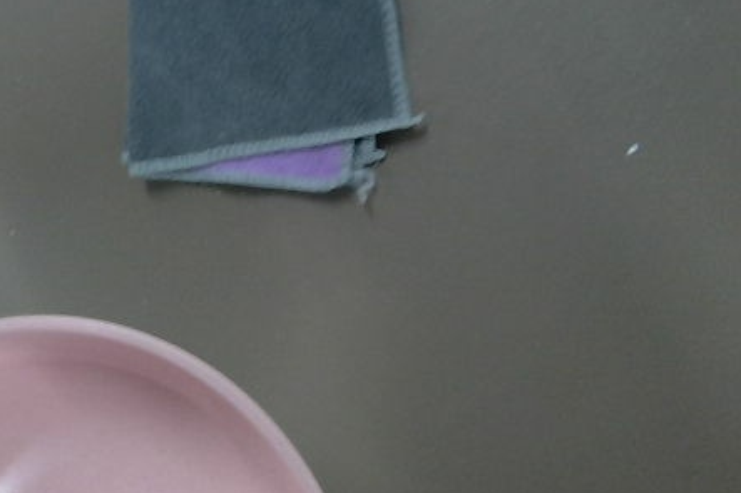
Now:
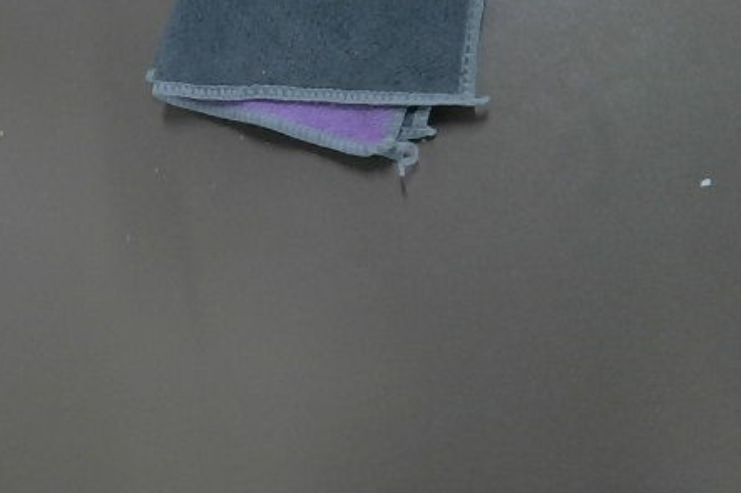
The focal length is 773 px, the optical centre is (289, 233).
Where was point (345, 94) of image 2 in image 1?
[296, 139]
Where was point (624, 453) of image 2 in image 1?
[610, 405]
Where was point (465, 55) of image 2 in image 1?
[393, 81]
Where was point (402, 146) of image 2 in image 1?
[358, 174]
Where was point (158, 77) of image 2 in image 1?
[132, 159]
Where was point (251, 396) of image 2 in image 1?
[281, 422]
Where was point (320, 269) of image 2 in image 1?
[313, 299]
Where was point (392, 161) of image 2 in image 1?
[353, 188]
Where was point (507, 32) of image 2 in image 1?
[426, 49]
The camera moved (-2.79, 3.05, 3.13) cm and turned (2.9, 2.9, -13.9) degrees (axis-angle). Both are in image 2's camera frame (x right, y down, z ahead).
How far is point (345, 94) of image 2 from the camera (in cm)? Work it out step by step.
Match in image 1: (296, 139)
Lens distortion: small
Corrected for the turn = (296, 139) rotated by (-2.9, -2.9, 13.9) degrees = (275, 178)
Parallax in y = 178 - 94 = 84 px
Pixels from centre = 178 - 233 = -55 px
Depth = (focal length × move down - pixels from centre × move ahead) / parallax = (773 × 3.05 - (-55) × 3.13) / 84 = (2357.65 - (-172.15)) / 84 = 2529.8 / 84 = 30.1 cm
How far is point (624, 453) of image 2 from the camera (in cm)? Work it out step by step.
Match in image 1: (610, 405)
Lens distortion: small
Corrected for the turn = (610, 405) rotated by (-2.9, -2.9, 13.9) degrees = (515, 510)
Parallax in x = 515 - 624 = -109 px
Pixels from centre = 515 - 289 = 226 px
Depth = (focal length × move right - pixels from centre × move ahead) / parallax = (773 × (-2.79) - 226 × 3.13) / (-109) = (-2156.67 - 707.38) / (-109) = -2864.05 / (-109) = 26.3 cm
